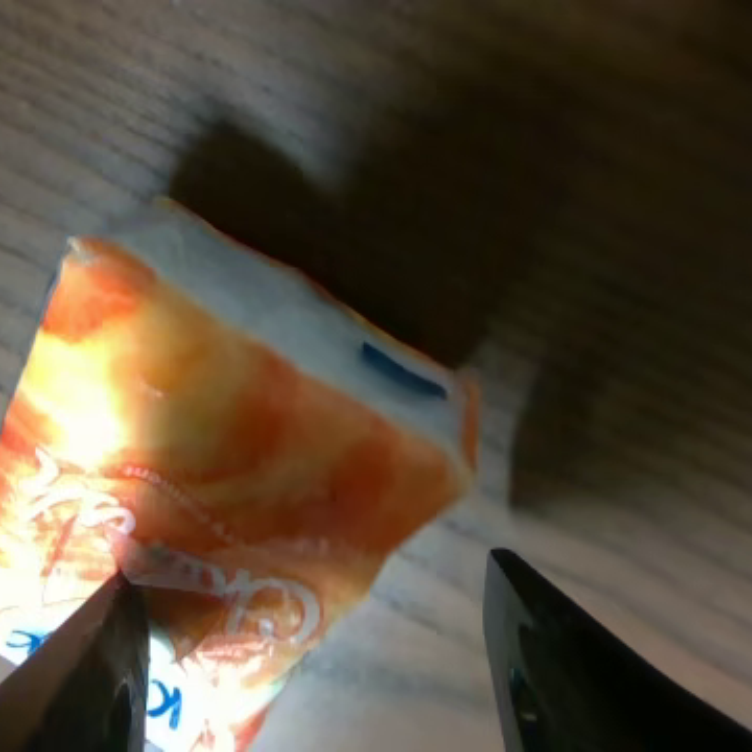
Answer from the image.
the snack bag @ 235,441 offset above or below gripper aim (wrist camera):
1.3 in up
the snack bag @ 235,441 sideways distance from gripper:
0.3 in to the left
